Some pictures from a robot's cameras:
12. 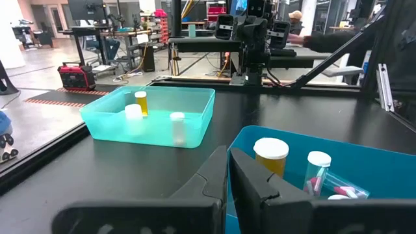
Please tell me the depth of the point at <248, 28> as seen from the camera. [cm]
That's 45.8 centimetres.
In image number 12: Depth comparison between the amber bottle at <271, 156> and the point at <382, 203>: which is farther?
The amber bottle at <271, 156> is the more distant one.
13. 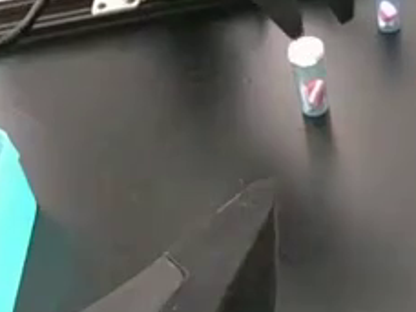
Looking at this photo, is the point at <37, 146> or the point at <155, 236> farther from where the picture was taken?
I'd go with the point at <37, 146>.
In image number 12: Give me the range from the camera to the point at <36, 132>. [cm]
Approximately 200.6 centimetres.
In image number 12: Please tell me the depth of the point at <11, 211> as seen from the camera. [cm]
Somewhere near 30.0 centimetres.
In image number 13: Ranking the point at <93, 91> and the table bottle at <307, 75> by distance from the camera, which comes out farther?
Looks like the point at <93, 91>.
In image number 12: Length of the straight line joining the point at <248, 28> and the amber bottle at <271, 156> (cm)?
It comes to 30.8 centimetres.
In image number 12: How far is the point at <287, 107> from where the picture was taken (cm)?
Roughly 59.6 centimetres from the viewpoint.
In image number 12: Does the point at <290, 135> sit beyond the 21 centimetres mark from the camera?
yes
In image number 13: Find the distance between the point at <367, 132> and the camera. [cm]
44.3 centimetres from the camera.
